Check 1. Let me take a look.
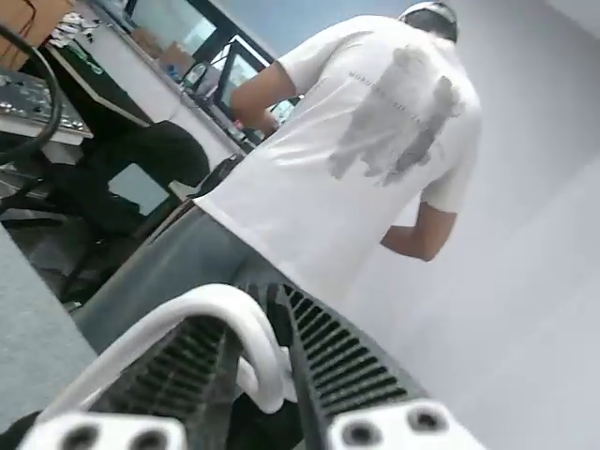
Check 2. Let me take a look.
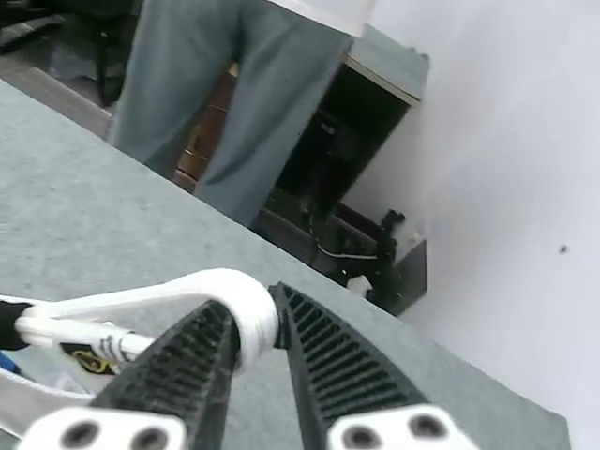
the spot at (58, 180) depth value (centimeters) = 51
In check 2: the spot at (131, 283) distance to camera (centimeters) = 46
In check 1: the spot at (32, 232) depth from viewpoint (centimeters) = 180
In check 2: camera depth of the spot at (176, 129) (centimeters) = 97
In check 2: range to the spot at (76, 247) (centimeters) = 46
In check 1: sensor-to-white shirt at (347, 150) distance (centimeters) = 89
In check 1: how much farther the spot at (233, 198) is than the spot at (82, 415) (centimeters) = 84
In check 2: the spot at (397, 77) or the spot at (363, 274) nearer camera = spot at (397, 77)
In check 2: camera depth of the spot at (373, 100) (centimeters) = 146
